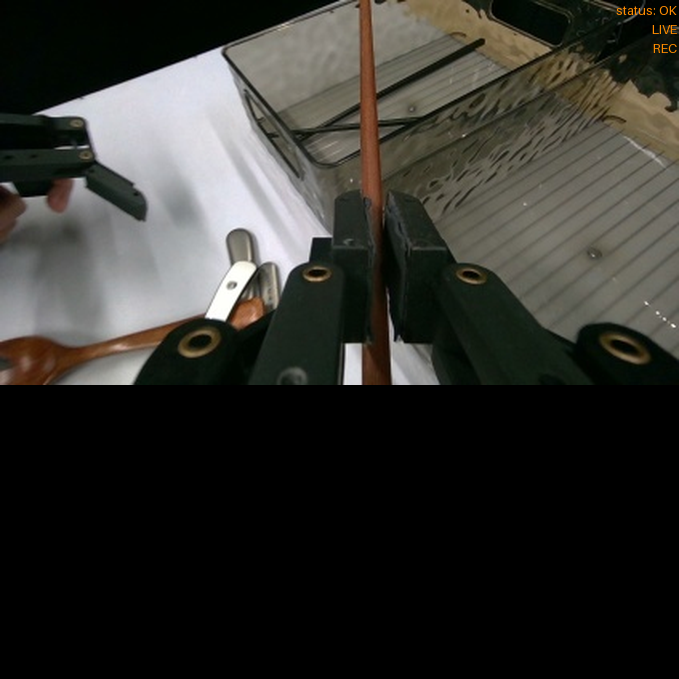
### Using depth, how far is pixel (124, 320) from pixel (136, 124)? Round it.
20 centimetres

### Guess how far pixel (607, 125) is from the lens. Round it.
28 centimetres

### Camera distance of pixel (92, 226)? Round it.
27 centimetres

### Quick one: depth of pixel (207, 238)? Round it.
25 centimetres

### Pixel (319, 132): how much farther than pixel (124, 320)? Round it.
8 centimetres

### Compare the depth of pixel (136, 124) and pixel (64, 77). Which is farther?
pixel (64, 77)

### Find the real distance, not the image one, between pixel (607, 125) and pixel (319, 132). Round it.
24 centimetres

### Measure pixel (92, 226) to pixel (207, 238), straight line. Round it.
10 centimetres

